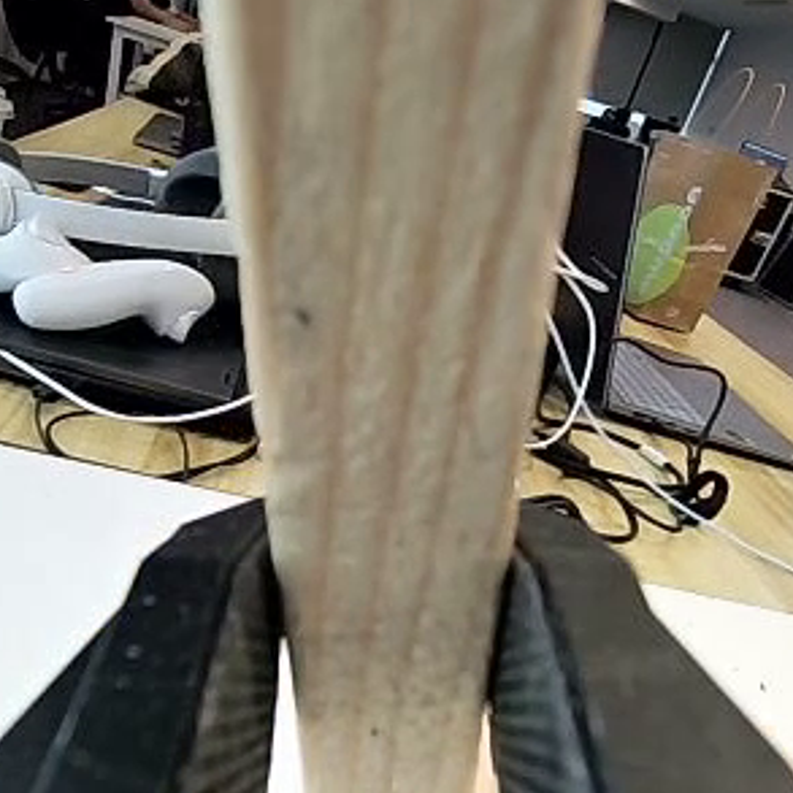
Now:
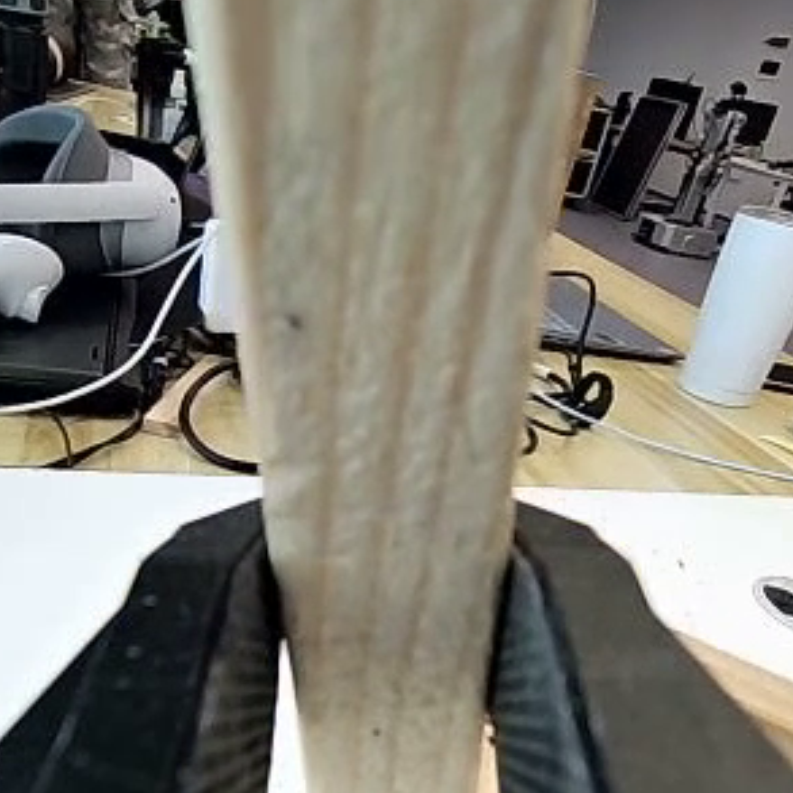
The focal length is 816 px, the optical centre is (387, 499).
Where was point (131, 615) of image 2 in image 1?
on the gripper
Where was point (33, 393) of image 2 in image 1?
[167, 408]
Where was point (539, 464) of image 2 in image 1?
[635, 554]
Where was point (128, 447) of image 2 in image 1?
[239, 471]
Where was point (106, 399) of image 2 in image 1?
[229, 422]
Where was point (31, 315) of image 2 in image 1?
[178, 336]
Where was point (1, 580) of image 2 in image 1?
[101, 577]
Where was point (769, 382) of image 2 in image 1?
out of view
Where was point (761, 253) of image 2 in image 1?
out of view
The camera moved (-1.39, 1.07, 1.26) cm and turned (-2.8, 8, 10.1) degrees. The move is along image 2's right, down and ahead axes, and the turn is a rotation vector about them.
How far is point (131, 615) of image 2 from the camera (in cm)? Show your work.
Same point in image 1: it moves with the camera, so can't triangulate
Depth: about 7.2 cm
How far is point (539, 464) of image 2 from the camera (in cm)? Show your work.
Same point in image 1: (635, 554)
Lens distortion: small
Without the rotation = (635, 554) rotated by (2.8, -8, -10.1) degrees = (517, 480)
Shift in x = 517 - 539 = -22 px
Pixels from centre = 517 - 387 = 130 px
Depth = (focal length * move right - pixels from centre * move ahead) / shift = (816 * (-1.39) - 130 * 1.26) / (-22) = (-1134.24 - 163.8) / (-22) = -1298.04 / (-22) = 59.0 cm
